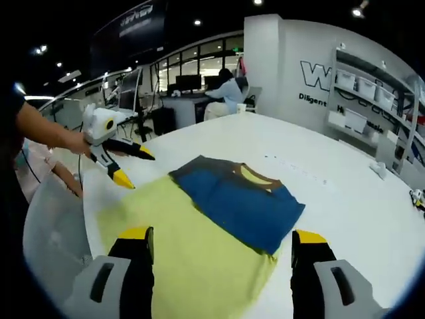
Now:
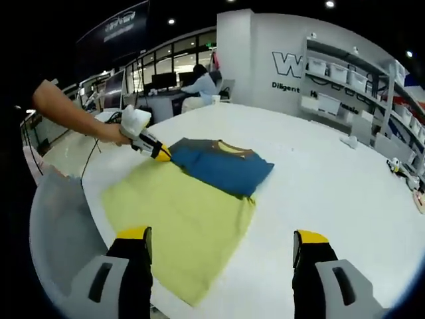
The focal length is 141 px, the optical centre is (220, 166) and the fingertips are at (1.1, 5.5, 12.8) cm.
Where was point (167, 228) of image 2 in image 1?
[170, 275]
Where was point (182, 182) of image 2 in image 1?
[191, 219]
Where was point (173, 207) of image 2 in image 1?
[176, 252]
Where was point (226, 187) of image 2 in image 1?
[245, 236]
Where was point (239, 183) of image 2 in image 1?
[261, 232]
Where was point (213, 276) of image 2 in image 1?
out of view
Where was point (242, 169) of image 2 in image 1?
[267, 210]
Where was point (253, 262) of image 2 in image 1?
out of view
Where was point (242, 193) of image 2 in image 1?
[263, 246]
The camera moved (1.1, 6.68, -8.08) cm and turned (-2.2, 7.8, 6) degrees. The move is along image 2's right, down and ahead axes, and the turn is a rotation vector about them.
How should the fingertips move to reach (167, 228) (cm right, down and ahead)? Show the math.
Match in image 1: (170, 275)
Lens distortion: too large to triangulate
Depth by eye: about 23.9 cm
Right of the camera: about -10.1 cm
Down from the camera: about 12.0 cm
From the fingertips = (right, down, depth) - fingertips = (-10.1, 12.0, 23.9) - (1.1, 5.5, 12.8) = (-11.2, 6.5, 11.1) cm
Is that point where the fingertips would close? no
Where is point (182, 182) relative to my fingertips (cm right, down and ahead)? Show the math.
Match in image 1: (191, 219)
Lens distortion: too large to triangulate
Depth by eye: about 34.6 cm
Right of the camera: about -9.6 cm
Down from the camera: about 4.0 cm
From the fingertips = (right, down, depth) - fingertips = (-9.6, 4.0, 34.6) - (1.1, 5.5, 12.8) = (-10.7, -1.5, 21.8) cm
Is that point where the fingertips would close? no
